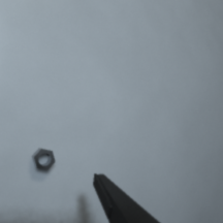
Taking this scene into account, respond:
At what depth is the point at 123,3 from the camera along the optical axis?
19.6 cm

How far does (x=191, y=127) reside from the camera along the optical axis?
0.23 meters

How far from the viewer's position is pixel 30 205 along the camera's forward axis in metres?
0.14

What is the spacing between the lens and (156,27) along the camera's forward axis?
0.21 m

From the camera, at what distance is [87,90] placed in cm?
16.9

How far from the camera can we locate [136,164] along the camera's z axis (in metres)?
0.19
